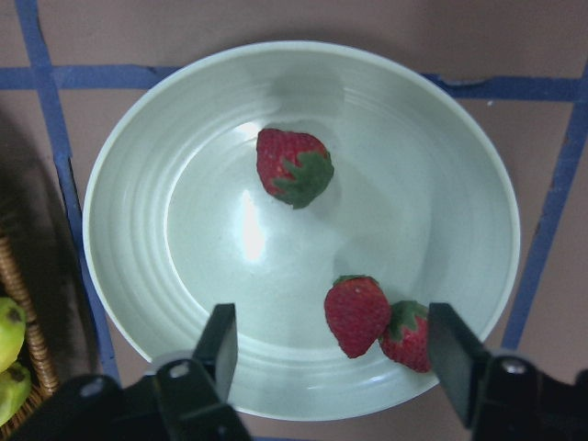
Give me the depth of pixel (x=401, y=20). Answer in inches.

about 6.7 inches

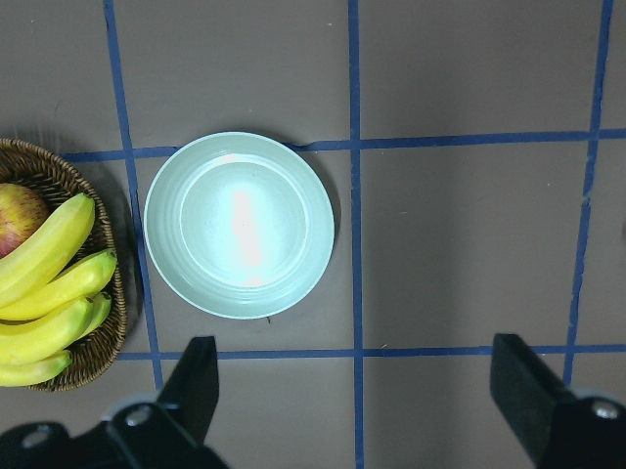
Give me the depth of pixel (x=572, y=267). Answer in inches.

about 19.3 inches

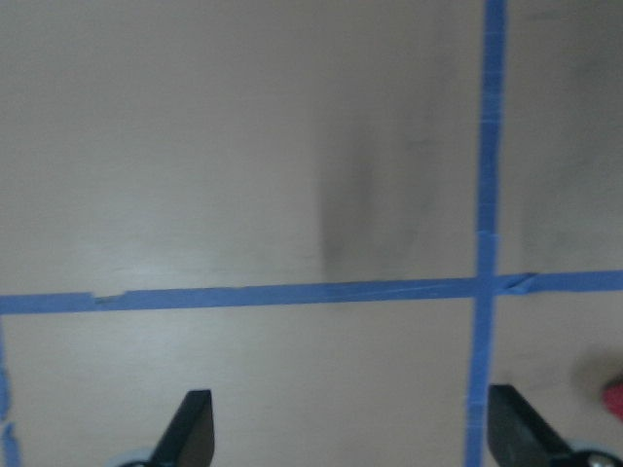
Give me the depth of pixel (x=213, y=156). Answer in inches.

about 8.1 inches

